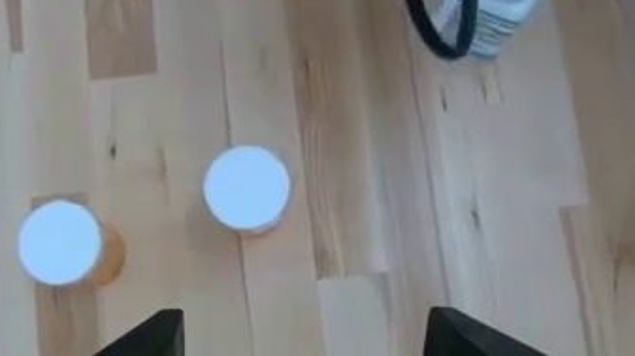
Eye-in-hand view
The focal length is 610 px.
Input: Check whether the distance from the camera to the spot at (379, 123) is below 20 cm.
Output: No.
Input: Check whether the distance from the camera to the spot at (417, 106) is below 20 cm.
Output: No.
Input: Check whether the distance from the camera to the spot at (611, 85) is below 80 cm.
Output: Yes.
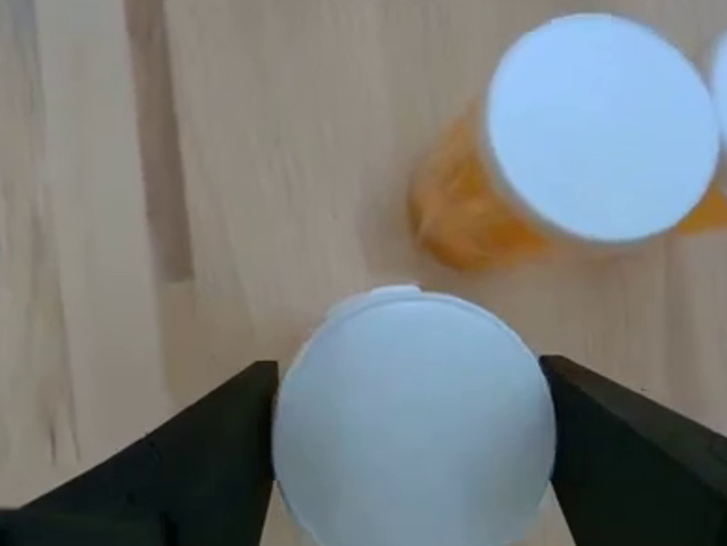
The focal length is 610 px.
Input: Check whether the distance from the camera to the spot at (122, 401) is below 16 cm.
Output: No.
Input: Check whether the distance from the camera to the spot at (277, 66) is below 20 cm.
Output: Yes.
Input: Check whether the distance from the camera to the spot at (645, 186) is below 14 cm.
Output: Yes.
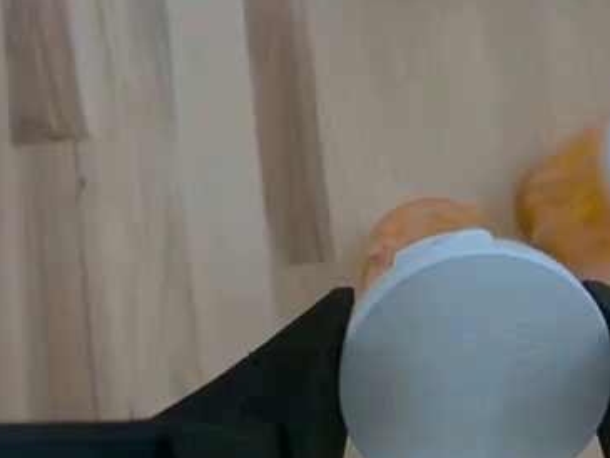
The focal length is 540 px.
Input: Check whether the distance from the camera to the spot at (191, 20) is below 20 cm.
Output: No.
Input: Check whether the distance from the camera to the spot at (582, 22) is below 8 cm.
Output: No.
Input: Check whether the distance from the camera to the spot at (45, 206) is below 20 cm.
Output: No.
